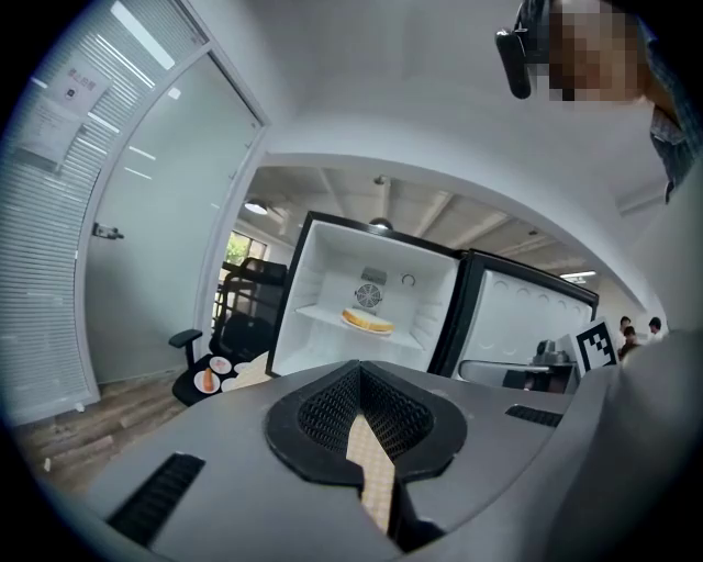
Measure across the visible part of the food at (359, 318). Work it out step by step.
True span ~ 14.6 cm
Edges: (342, 311), (391, 331)
Span in pixels = sqrt((391 - 342)**2 + (331 - 311)**2) = 53 px
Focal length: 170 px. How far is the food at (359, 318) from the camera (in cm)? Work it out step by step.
Distance = focal length * true span / span in pixels = 170 * 14.6 / 53 = 46.8 cm
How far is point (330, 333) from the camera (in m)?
0.583
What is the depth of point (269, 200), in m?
3.292
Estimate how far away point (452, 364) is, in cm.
29.9
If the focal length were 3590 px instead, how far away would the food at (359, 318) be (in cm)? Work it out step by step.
Distance = focal length * true span / span in pixels = 3590 * 14.6 / 53 = 988.9 cm
